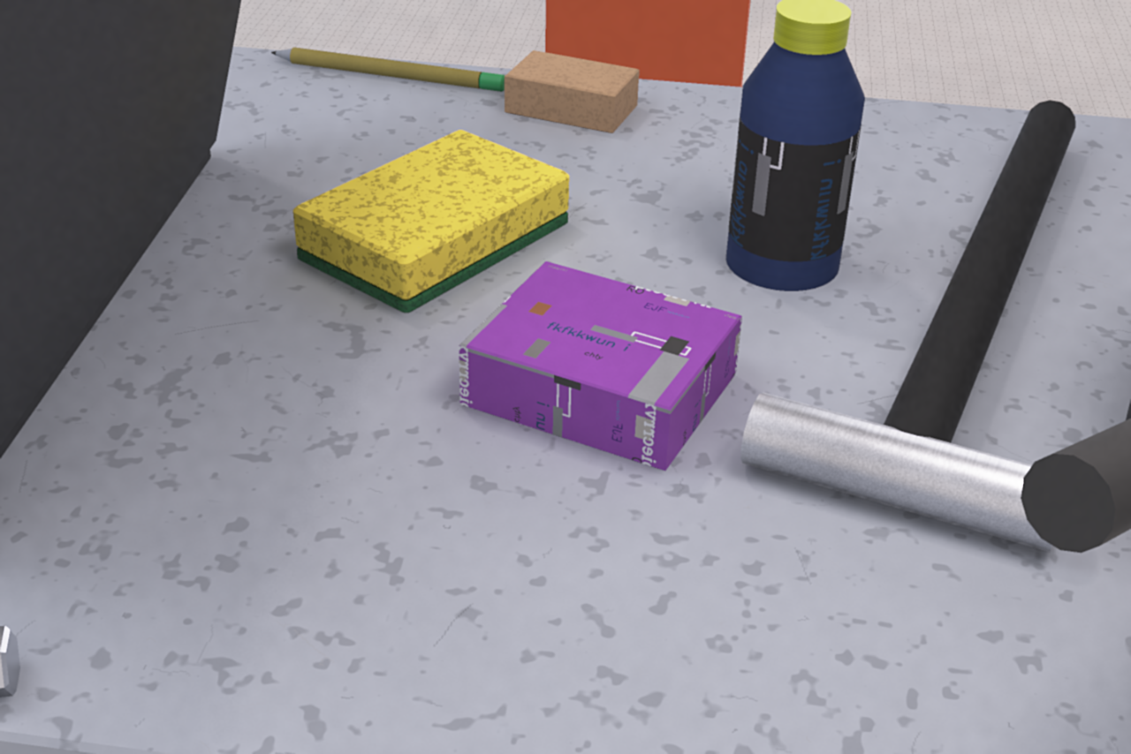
How far away does the pen seen at (393, 68) sit from the point where this was shot?
A) 57 cm B) 81 cm C) 162 cm D) 114 cm
Answer: B
closest to cam between the point at (753, 240) and the box seen at (601, 363)?
A) the point at (753, 240) B) the box seen at (601, 363)
Answer: B
Is the bottle seen at (796, 152) less than 30 cm out from the lens?
A) Yes B) No
Answer: B
